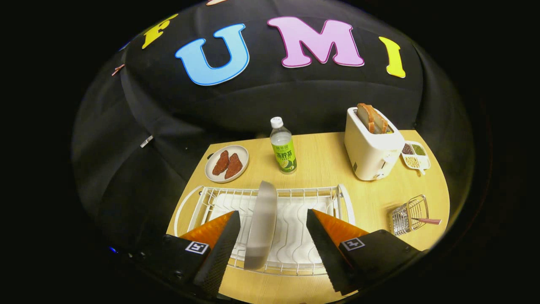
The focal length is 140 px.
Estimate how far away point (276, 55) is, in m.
0.37
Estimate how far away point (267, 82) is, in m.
0.46
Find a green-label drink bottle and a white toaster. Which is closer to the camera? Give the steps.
Green-label drink bottle: at (280, 135), depth ≈ 35.3 cm
White toaster: at (373, 149), depth ≈ 26.4 cm
Depths: 26.4 < 35.3
Closer: white toaster
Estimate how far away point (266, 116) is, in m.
0.60
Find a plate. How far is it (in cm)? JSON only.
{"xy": [237, 149], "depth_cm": 59.8}
